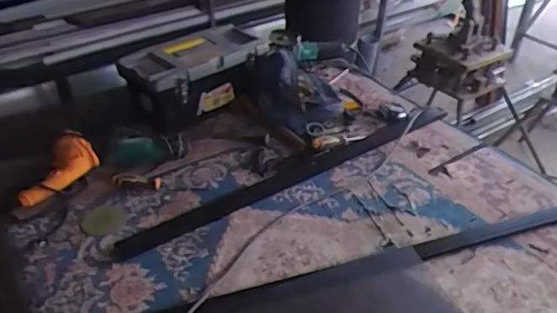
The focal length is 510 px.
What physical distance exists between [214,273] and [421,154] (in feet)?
2.20

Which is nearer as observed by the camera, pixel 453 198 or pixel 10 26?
pixel 453 198

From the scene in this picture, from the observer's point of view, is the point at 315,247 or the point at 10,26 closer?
the point at 315,247

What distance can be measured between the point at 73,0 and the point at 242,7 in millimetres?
734

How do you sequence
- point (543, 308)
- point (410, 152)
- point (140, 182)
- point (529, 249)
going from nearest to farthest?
point (543, 308) < point (529, 249) < point (140, 182) < point (410, 152)

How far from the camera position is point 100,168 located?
1279 millimetres

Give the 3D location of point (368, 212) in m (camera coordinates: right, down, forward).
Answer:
(0.213, 0.131, 1.191)

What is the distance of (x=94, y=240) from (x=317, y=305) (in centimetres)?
50.7

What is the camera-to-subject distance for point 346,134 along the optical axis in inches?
56.93

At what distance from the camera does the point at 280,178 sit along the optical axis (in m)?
1.29

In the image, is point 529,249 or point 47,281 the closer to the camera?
point 47,281

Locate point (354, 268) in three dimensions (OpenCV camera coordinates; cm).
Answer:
(15.5, 22.9, 103.4)

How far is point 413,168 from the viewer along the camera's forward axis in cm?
133.2

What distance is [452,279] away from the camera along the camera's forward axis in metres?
1.03

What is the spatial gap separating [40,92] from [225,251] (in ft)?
5.27

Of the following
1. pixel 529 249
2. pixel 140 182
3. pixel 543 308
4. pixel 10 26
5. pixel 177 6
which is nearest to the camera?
pixel 543 308

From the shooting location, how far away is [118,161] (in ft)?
4.45

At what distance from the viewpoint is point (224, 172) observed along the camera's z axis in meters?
1.32

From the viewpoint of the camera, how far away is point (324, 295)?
0.97 m

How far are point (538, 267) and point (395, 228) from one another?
0.30 meters

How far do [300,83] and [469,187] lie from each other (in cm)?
56.8

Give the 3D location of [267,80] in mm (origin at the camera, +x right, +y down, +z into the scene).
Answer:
(-32, -212, 1414)

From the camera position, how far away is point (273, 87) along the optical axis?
4.640 feet
